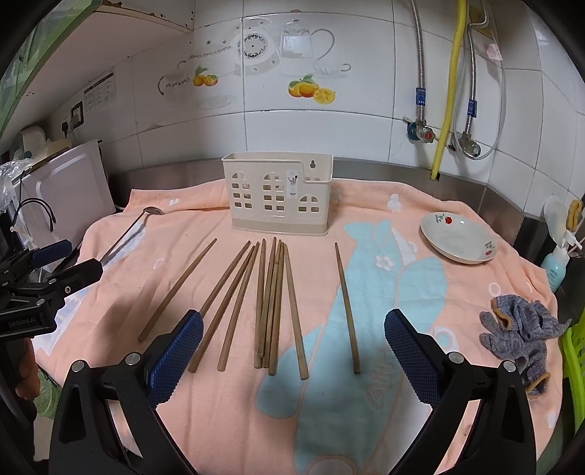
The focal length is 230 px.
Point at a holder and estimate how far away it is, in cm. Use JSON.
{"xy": [278, 193], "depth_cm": 38.1}
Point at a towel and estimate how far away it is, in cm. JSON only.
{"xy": [366, 420], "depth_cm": 16.1}
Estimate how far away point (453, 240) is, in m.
0.39
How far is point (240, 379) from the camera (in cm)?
20.3
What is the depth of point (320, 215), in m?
0.40
